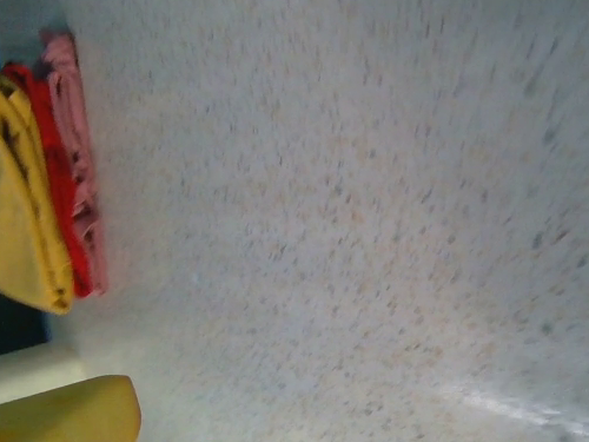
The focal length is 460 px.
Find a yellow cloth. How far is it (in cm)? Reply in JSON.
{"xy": [25, 264], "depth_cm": 41.1}
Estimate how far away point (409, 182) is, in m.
0.195
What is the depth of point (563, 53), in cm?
14.6
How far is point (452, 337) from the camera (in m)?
0.192
